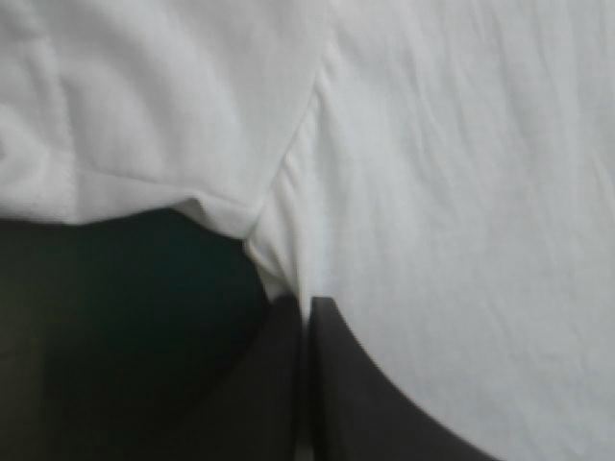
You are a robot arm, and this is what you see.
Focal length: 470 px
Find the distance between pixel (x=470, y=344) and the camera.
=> 13.3 centimeters
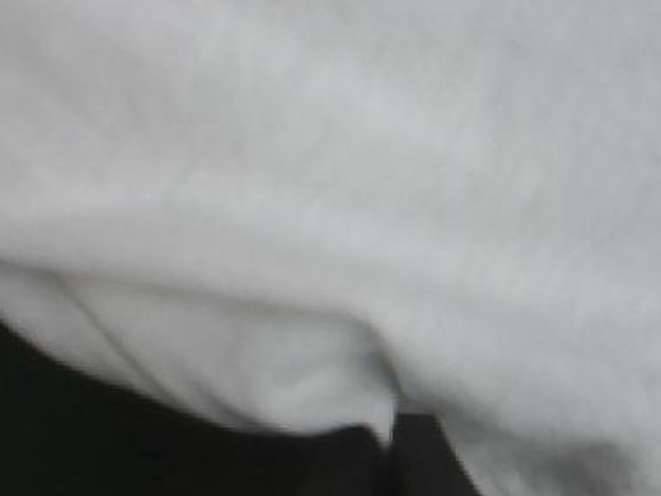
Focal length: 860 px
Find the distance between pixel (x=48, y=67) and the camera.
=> 10.3 centimeters
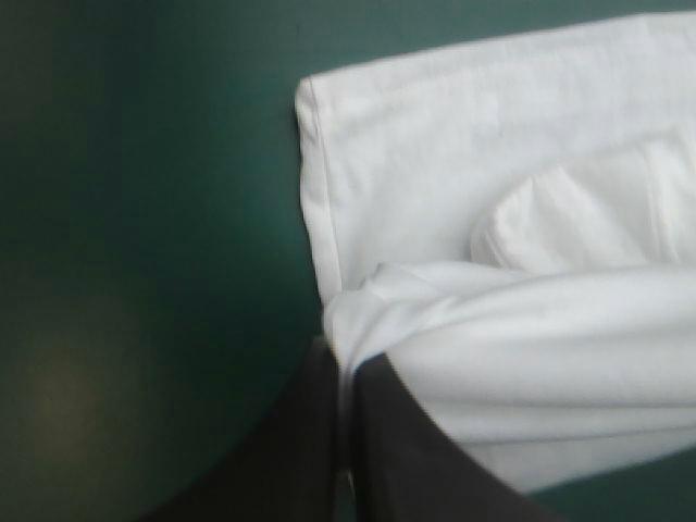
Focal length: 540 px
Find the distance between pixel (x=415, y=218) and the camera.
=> 21.9 centimeters
